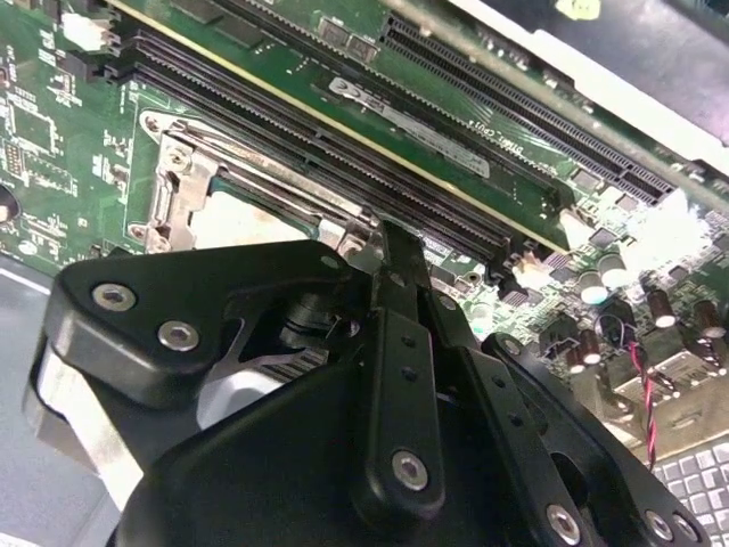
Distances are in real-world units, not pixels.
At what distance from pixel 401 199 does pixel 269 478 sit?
110mm

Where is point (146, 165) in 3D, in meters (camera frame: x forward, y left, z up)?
(0.170, 0.082, 0.039)

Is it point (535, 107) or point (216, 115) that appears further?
point (216, 115)

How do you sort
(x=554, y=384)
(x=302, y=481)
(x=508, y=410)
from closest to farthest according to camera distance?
(x=302, y=481) < (x=508, y=410) < (x=554, y=384)

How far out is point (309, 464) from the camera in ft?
0.214

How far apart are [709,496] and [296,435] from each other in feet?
0.479

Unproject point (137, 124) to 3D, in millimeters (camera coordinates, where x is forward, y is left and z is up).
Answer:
(159, 80, 52)

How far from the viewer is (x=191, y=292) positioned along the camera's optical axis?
0.267ft

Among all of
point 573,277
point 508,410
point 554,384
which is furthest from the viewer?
point 573,277

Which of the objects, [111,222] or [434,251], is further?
[111,222]

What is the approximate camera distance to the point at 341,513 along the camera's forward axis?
6.1 centimetres

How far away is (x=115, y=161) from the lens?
17.1cm

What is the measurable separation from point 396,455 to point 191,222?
5.45 inches

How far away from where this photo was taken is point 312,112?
10.7 cm

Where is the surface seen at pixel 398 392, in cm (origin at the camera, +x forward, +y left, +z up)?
(7.7, -0.6, -2.1)

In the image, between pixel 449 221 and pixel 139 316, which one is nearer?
pixel 139 316

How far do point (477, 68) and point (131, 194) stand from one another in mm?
141

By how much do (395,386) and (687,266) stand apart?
0.126 m

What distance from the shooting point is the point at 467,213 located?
148 millimetres

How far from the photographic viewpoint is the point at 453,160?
0.120 m

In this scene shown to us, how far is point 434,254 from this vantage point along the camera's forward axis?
0.551ft

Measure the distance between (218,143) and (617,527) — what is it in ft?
0.493

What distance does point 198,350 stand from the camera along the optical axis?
71 millimetres
